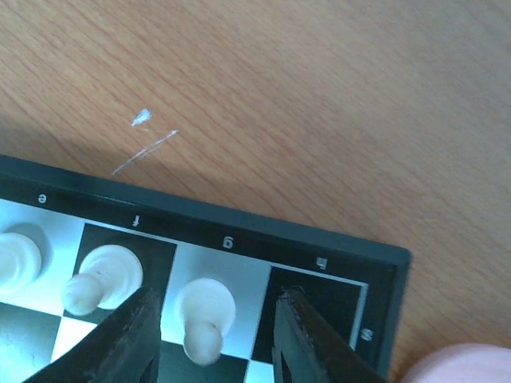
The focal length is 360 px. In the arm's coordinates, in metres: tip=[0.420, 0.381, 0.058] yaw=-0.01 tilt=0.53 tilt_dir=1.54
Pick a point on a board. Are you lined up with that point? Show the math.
Board: at (273, 242)
Where the gripper would land: (221, 300)
Offset right in the image ≈ 0.017 m
Offset up in the image ≈ 0.016 m
Image right, in the arm's axes = (cos(yaw), sin(yaw)) = (cos(-0.01), sin(-0.01)) = (1.000, -0.010)
Image up, in the arm's axes = (-sin(yaw), cos(yaw)) = (0.010, 1.000)
Move = offset right * image right + offset up * image up = 0.017 * (1.000, -0.010) + 0.016 * (0.010, 1.000) = (0.017, 0.016) m
Target = tip + move = (0.420, 0.381) + (0.017, 0.016) = (0.437, 0.397) m
Distance to move = sqrt(0.017^2 + 0.016^2) = 0.023 m
Lined up (within 0.02 m)? 0.023 >= 0.02, so no
